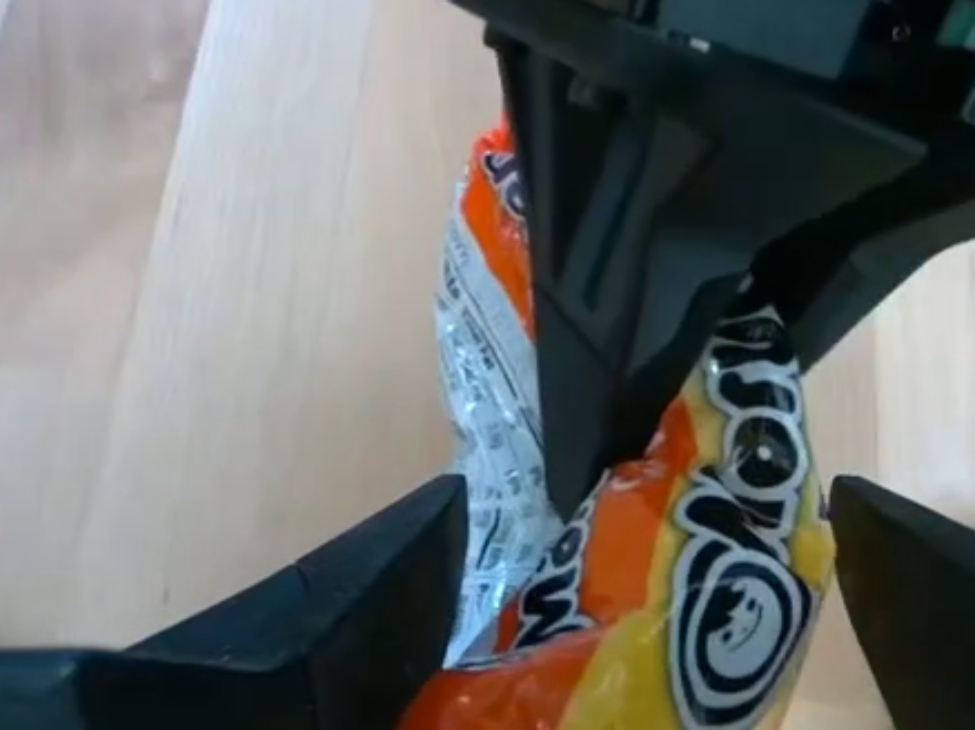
Question: Work out how far the gripper fingertips are from the orange-yellow Maruchan packet at pixel (717, 570).
Answer: 3.0cm from the fingertips.

